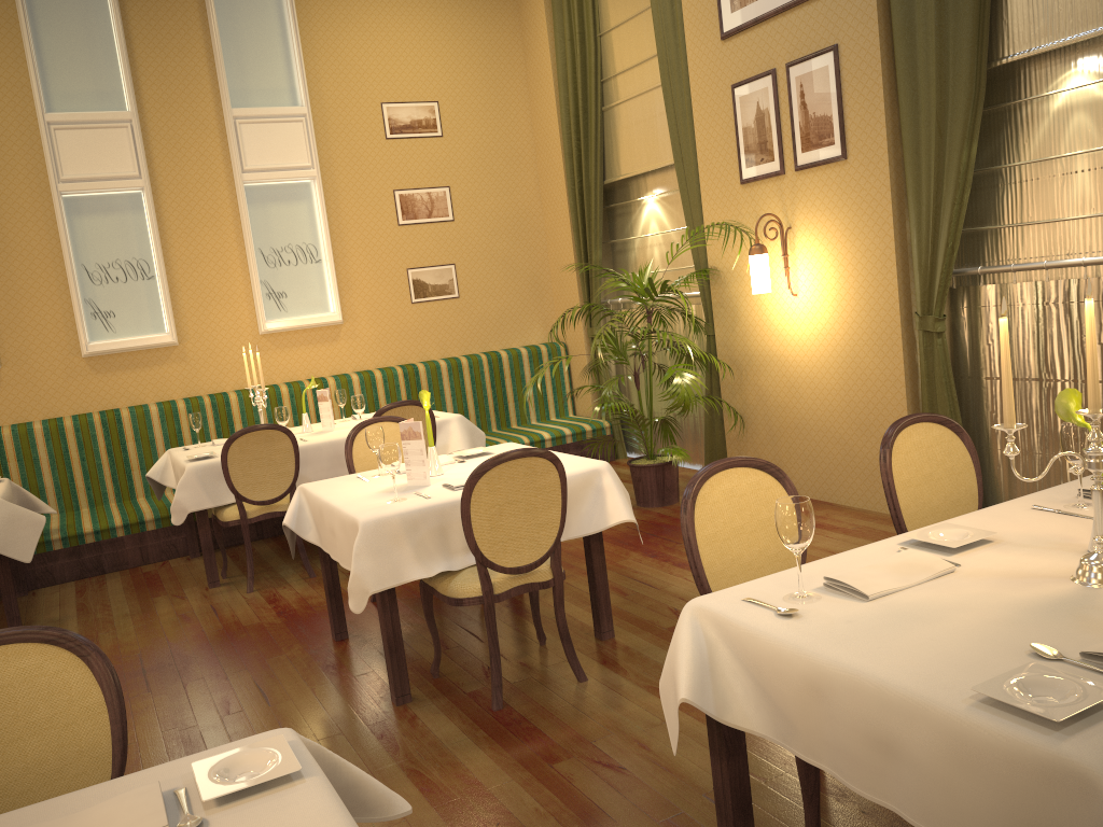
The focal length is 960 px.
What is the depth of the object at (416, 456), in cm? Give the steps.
Edges: (411, 418), (418, 485)
True size ≈ 28.6 cm
Apparent size = √((418 - 411)² + (485 - 418)²) = 67 px
Distance = focal length · true size / apparent size = 960 · 28.6 / 67 = 409.8 cm
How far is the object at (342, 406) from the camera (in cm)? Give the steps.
Edges: (339, 388), (346, 418)
True size ≈ 21.6 cm
Apparent size = √((346 - 339)² + (418 - 388)²) = 31 px
Distance = focal length · true size / apparent size = 960 · 21.6 / 31 = 668.9 cm
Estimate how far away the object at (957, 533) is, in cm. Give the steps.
Edges: (908, 534), (995, 534)
True size ≈ 21.8 cm
Apparent size = 995 - 908 = 87 px
Distance = focal length · true size / apparent size = 960 · 21.8 / 87 = 240.6 cm
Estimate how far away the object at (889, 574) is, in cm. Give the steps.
Edges: (824, 581), (955, 566)
True size ≈ 30.5 cm
Apparent size = √((955 - 824)² + (581 - 566)²) = 132 px
Distance = focal length · true size / apparent size = 960 · 30.5 / 132 = 221.8 cm
